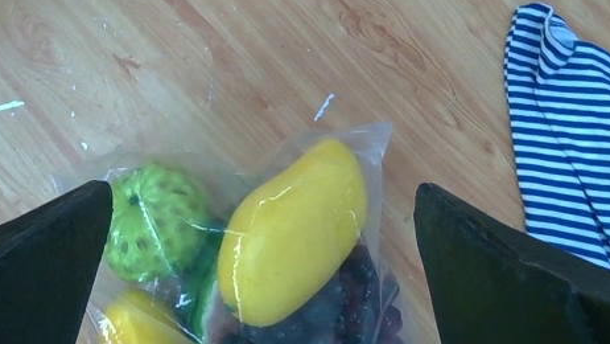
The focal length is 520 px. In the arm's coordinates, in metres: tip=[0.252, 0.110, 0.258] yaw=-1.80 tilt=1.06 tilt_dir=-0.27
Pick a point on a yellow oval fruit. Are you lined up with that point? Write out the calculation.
Yellow oval fruit: at (293, 230)
Where the gripper would land if lowered straight down: (249, 211)
Error right in the picture ≈ 0.024 m
Error up in the picture ≈ -0.010 m
Picture right, in the arm's axes = (cos(yaw), sin(yaw)) = (cos(-1.80), sin(-1.80)) = (-0.227, -0.974)
Picture up, in the arm's axes = (-sin(yaw), cos(yaw)) = (0.974, -0.227)
Move = error right × picture right + error up × picture up = 0.024 × (-0.227, -0.974) + (-0.010) × (0.974, -0.227) = (-0.015, -0.021) m
Target = tip + move = (0.252, 0.110) + (-0.015, -0.021) = (0.237, 0.089) m
Distance to move = √((-0.015)² + (-0.021)²) = 0.026 m
Lined up (within 0.02 m)? 0.026 ≥ 0.02, so no
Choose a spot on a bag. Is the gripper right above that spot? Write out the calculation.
Bag: at (250, 310)
Where the gripper would land if lowered straight down: (249, 211)
Error right in the picture ≈ 0.001 m
Error up in the picture ≈ -0.052 m
Picture right, in the arm's axes = (cos(yaw), sin(yaw)) = (cos(-1.80), sin(-1.80)) = (-0.227, -0.974)
Picture up, in the arm's axes = (-sin(yaw), cos(yaw)) = (0.974, -0.227)
Move = error right × picture right + error up × picture up = 0.001 × (-0.227, -0.974) + (-0.052) × (0.974, -0.227) = (-0.051, 0.011) m
Target = tip + move = (0.252, 0.110) + (-0.051, 0.011) = (0.201, 0.121) m
Distance to move = √((-0.051)² + 0.011²) = 0.052 m
Lined up (within 0.02 m)? 0.052 ≥ 0.02, so no
